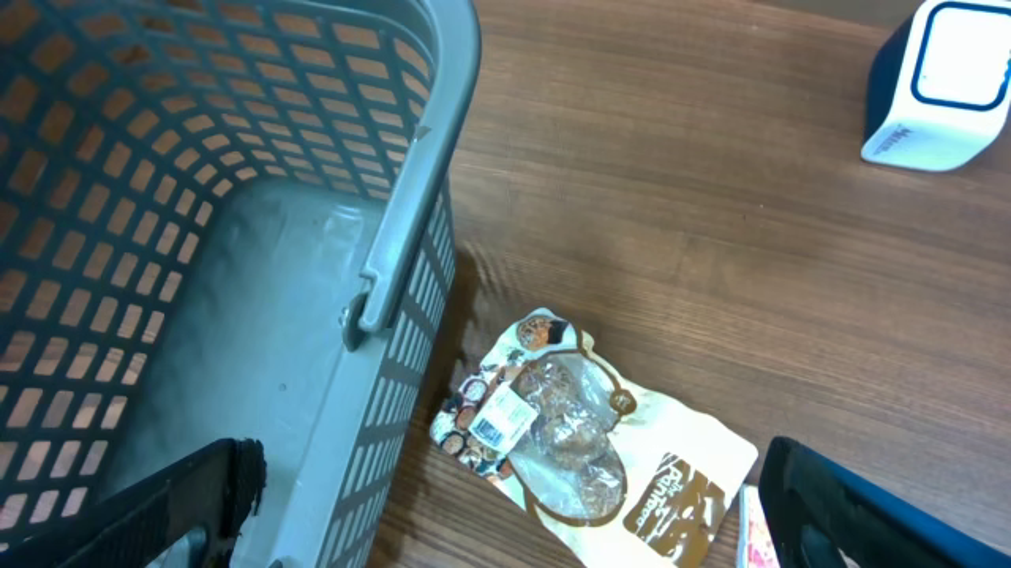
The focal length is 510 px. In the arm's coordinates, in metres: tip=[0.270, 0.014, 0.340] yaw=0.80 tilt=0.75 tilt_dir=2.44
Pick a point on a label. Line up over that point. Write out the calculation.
Label: at (503, 420)
Where the gripper would land: (528, 445)
Error right in the image ≈ -0.020 m
Error up in the image ≈ 0.019 m
Image right, in the arm's axes = (cos(yaw), sin(yaw)) = (cos(0.80), sin(0.80)) = (0.697, 0.717)
Image up, in the arm's axes = (-sin(yaw), cos(yaw)) = (-0.717, 0.697)
Move = error right * image right + error up * image up = -0.020 * (0.697, 0.717) + 0.019 * (-0.717, 0.697) = (-0.028, -0.001) m
Goal = tip + move = (0.270, 0.014) + (-0.028, -0.001) = (0.242, 0.013) m
Length of the move = sqrt((-0.028)^2 + (-0.001)^2) = 0.028 m
Lined up before moving (within 0.02 m)? 0.028 >= 0.02, so no
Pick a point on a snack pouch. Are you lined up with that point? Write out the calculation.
Snack pouch: at (623, 466)
Where the gripper would land: (528, 445)
Error right in the image ≈ 0.075 m
Error up in the image ≈ -0.015 m
Image right, in the arm's axes = (cos(yaw), sin(yaw)) = (cos(0.80), sin(0.80)) = (0.697, 0.717)
Image up, in the arm's axes = (-sin(yaw), cos(yaw)) = (-0.717, 0.697)
Move = error right * image right + error up * image up = 0.075 * (0.697, 0.717) + (-0.015) * (-0.717, 0.697) = (0.063, 0.043) m
Goal = tip + move = (0.270, 0.014) + (0.063, 0.043) = (0.333, 0.057) m
Length of the move = sqrt(0.063^2 + 0.043^2) = 0.076 m
Lined up (within 0.02 m)? 0.076 >= 0.02, so no
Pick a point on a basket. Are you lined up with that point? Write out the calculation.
Basket: at (229, 133)
Where the gripper would land: (528, 445)
Error right in the image ≈ -0.241 m
Error up in the image ≈ 0.241 m
Image right, in the arm's axes = (cos(yaw), sin(yaw)) = (cos(0.80), sin(0.80)) = (0.697, 0.717)
Image up, in the arm's axes = (-sin(yaw), cos(yaw)) = (-0.717, 0.697)
Move = error right * image right + error up * image up = -0.241 * (0.697, 0.717) + 0.241 * (-0.717, 0.697) = (-0.341, -0.005) m
Goal = tip + move = (0.270, 0.014) + (-0.341, -0.005) = (-0.071, 0.009) m
Length of the move = sqrt((-0.341)^2 + (-0.005)^2) = 0.341 m
Lined up (within 0.02 m)? 0.341 >= 0.02, so no
